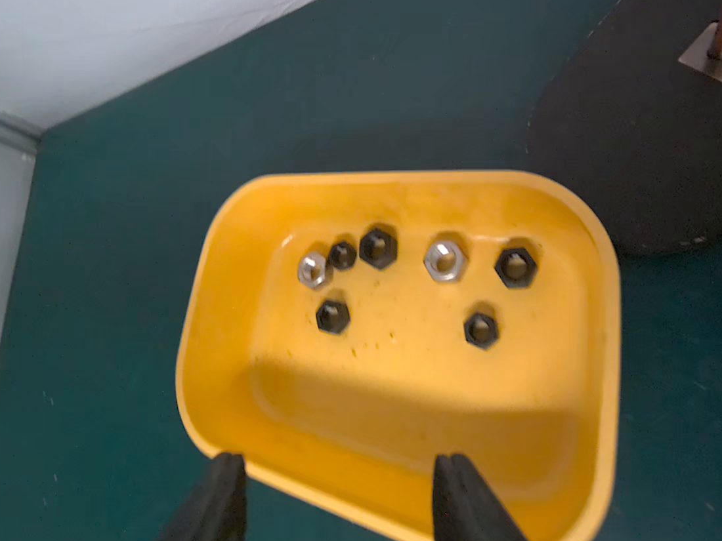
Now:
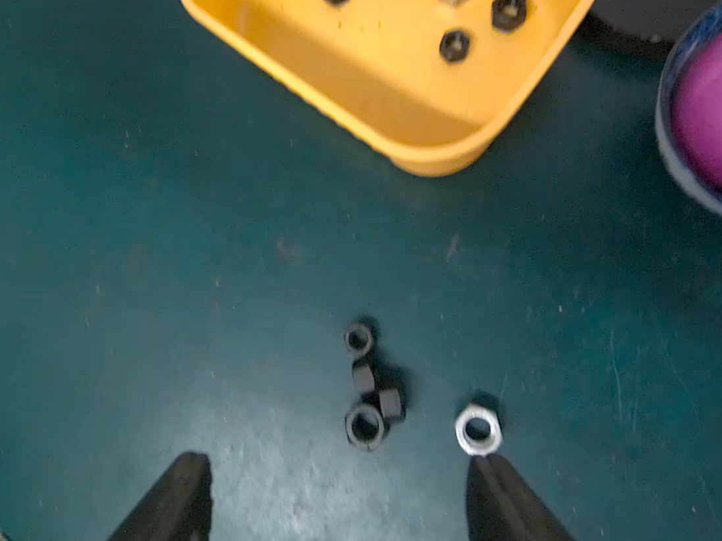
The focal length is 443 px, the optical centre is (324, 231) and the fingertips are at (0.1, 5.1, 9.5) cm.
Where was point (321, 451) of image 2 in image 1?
out of view
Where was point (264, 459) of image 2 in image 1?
out of view
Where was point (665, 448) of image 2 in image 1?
out of view
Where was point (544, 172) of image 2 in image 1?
[672, 437]
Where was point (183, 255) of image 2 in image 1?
out of view
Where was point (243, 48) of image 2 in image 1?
[273, 480]
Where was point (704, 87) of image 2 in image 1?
out of view
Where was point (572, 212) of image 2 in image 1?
out of view
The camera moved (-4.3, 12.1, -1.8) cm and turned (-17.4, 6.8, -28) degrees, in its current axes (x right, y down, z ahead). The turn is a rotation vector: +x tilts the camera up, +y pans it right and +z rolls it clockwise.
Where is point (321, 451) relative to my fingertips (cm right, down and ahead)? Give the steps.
Same point in image 1: out of view, so can't triangulate
Depth ≈ 27.4 cm
Right of the camera ≈ -0.2 cm
Down from the camera ≈ 12.7 cm
Offset = (right, down, depth) − fingertips = (-0.2, 12.7, 27.4) − (0.1, 5.1, 9.5) = (-0.3, 7.6, 17.9) cm
Would closing now pinch that exact spot? no
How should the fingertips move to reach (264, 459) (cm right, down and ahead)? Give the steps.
Same point in image 1: out of view, so can't triangulate
Depth ≈ 28.1 cm
Right of the camera ≈ -3.8 cm
Down from the camera ≈ 13.5 cm
Offset = (right, down, depth) − fingertips = (-3.8, 13.5, 28.1) − (0.1, 5.1, 9.5) = (-3.9, 8.4, 18.6) cm
Would closing now pinch that exact spot? no
